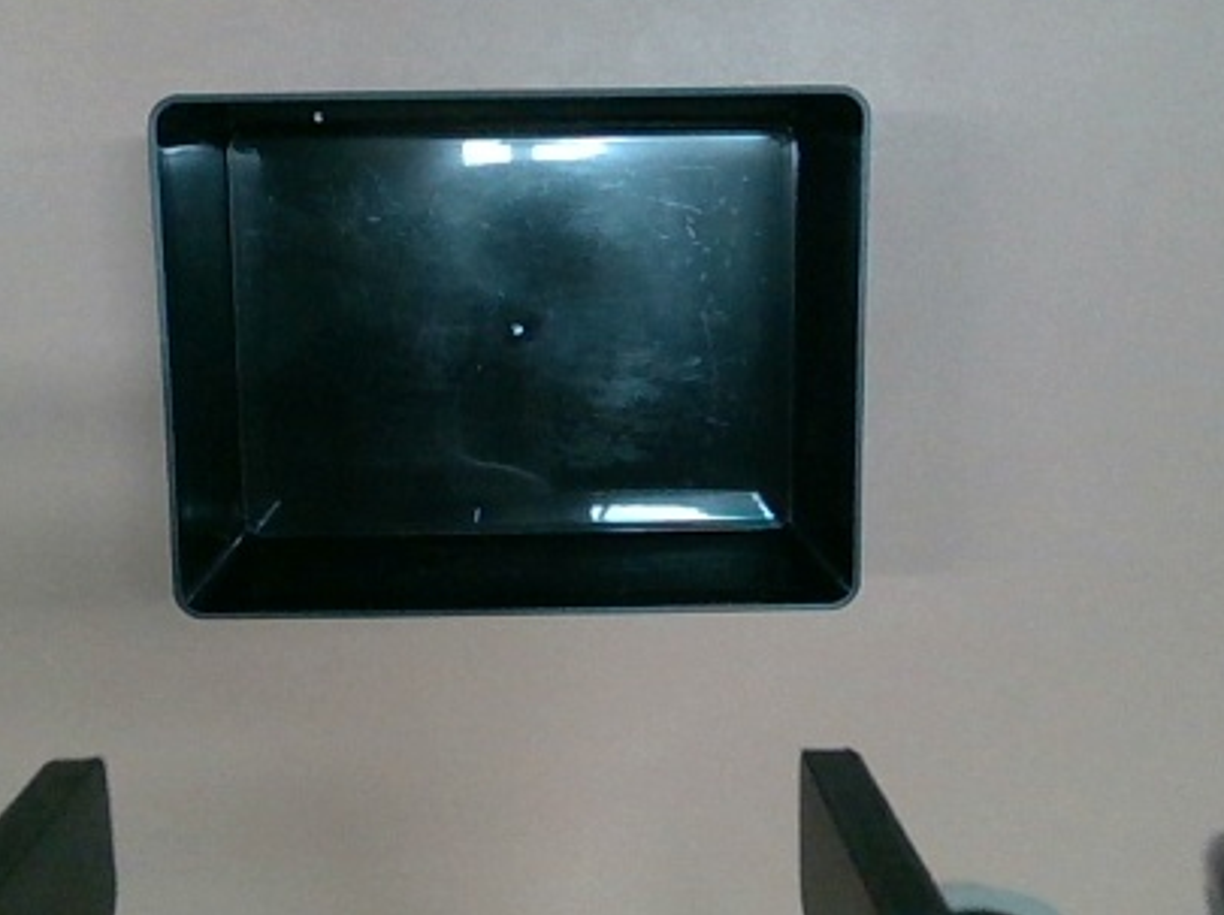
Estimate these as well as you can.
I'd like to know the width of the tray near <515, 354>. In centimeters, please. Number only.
33.3
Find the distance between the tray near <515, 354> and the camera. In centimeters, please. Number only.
63.5
